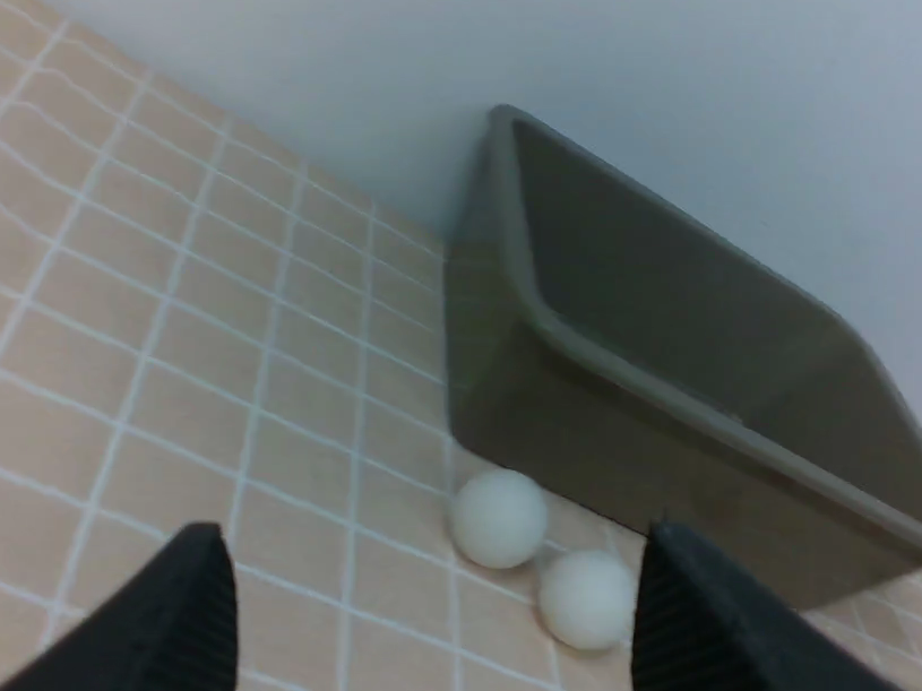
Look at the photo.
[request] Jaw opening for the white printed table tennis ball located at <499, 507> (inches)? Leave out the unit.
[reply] 1.5
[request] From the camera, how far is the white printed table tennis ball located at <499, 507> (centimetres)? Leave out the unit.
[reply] 40.4
